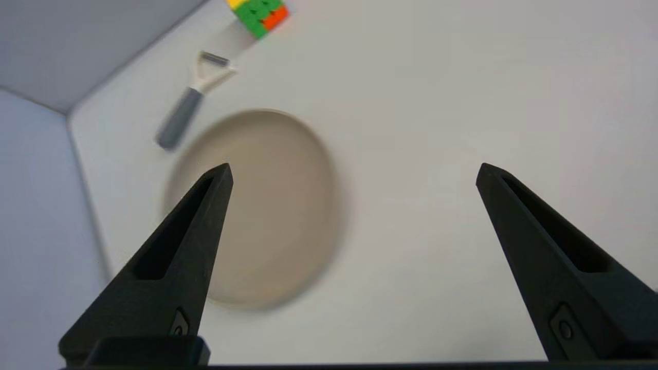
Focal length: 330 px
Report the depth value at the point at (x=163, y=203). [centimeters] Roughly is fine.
Approx. 38 centimetres
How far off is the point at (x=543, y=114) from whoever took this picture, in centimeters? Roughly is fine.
Approx. 31 centimetres
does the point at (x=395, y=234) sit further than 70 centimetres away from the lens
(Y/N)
N
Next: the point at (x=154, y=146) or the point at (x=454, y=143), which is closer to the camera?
The point at (x=454, y=143)
